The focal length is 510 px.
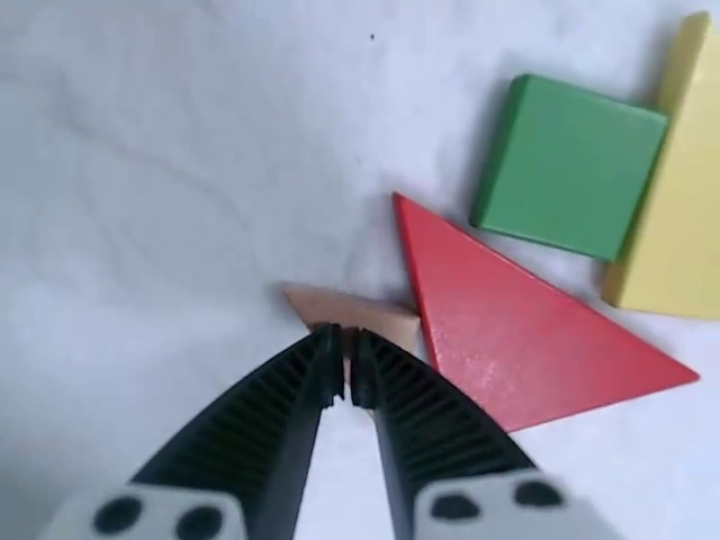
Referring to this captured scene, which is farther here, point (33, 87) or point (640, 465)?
point (640, 465)

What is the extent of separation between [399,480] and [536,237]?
0.208 ft

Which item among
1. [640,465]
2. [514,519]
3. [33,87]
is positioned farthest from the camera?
[640,465]

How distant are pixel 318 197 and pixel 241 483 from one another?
65mm

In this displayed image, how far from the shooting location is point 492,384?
13.0cm

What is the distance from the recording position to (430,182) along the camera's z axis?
123mm

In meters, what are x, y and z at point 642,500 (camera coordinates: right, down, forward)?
(0.088, 0.072, 0.155)

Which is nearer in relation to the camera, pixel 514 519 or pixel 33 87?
pixel 514 519

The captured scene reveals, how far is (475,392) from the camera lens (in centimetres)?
13.0

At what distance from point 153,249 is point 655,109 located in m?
0.122

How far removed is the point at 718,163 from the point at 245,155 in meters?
0.107

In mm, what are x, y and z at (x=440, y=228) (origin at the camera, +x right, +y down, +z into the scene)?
(20, -8, 118)

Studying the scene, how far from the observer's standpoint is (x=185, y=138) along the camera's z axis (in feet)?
0.384

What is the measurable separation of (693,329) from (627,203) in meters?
0.051

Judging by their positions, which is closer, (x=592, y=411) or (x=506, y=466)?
(x=506, y=466)

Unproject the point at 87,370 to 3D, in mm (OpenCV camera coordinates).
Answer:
(-68, 27, 130)

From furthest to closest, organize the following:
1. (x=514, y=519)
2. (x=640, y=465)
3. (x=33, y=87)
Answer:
(x=640, y=465) > (x=33, y=87) > (x=514, y=519)

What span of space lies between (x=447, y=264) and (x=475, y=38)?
0.051m

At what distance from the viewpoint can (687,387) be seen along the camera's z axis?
0.145 metres

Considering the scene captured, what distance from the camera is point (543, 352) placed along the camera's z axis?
12.8 cm

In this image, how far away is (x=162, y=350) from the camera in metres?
0.130

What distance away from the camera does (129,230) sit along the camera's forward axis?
12.2 centimetres

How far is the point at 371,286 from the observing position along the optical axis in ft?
0.424
